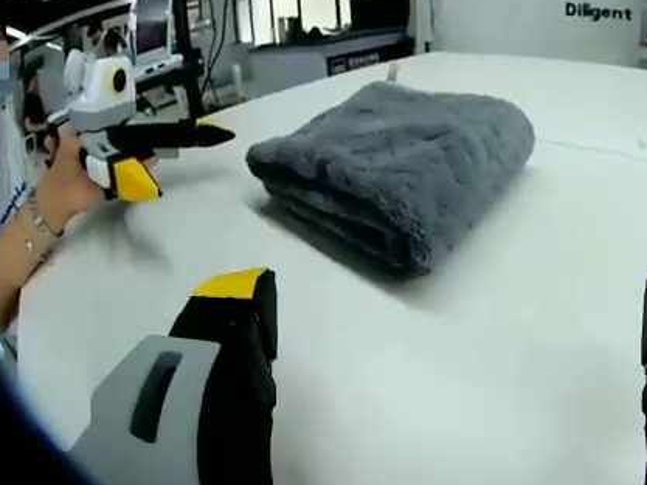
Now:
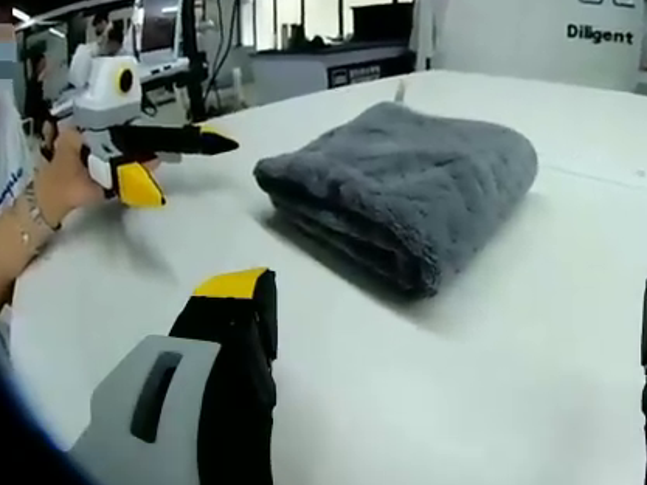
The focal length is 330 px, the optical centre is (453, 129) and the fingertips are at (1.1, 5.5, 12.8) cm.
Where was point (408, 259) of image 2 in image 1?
[396, 236]
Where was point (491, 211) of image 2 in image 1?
[483, 183]
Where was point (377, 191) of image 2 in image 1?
[363, 167]
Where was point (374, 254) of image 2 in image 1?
[362, 233]
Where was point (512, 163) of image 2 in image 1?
[505, 134]
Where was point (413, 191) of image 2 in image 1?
[401, 165]
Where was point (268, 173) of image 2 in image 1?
[260, 159]
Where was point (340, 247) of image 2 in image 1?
[330, 227]
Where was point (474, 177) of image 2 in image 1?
[463, 147]
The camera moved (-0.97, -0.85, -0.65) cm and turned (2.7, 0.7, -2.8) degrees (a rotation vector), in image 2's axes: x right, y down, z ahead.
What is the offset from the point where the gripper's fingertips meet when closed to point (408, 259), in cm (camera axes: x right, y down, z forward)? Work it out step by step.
Same point in image 1: (396, 236)
Lens distortion: small
With the camera's turn undone = (396, 236) rotated by (-2.7, -0.7, 2.8) degrees = (385, 251)
Disparity in x = 385 - 408 = -23 px
Pixels from centre = 385 - 453 = -68 px
Depth = (focal length · move right - pixels from centre · move ahead) / disparity = (330 · (-0.97) - (-68) · (-0.65)) / (-23) = (-320.1 - 44.2) / (-23) = -364.3 / (-23) = 15.8 cm
Right of the camera ≈ -2.3 cm
Down from the camera ≈ 6.7 cm
From the fingertips = (right, down, depth) - fingertips = (-2.3, 6.7, 15.8) - (1.1, 5.5, 12.8) = (-3.4, 1.2, 3.0) cm
Is that point where the fingertips would close? no
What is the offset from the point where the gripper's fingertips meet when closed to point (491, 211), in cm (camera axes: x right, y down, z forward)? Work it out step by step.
Same point in image 1: (483, 183)
Lens distortion: small
With the camera's turn undone = (483, 183) rotated by (-2.7, -0.7, 2.8) degrees = (476, 200)
Disparity in x = 476 - 491 = -15 px
Pixels from centre = 476 - 453 = 23 px
Depth = (focal length · move right - pixels from centre · move ahead) / disparity = (330 · (-0.97) - 23 · (-0.65)) / (-15) = (-320.1 - (-14.95)) / (-15) = -305.15 / (-15) = 20.3 cm
Right of the camera ≈ 2.4 cm
Down from the camera ≈ 5.2 cm
From the fingertips = (right, down, depth) - fingertips = (2.4, 5.2, 20.3) - (1.1, 5.5, 12.8) = (1.3, -0.3, 7.5) cm
Is that point where the fingertips would close? no
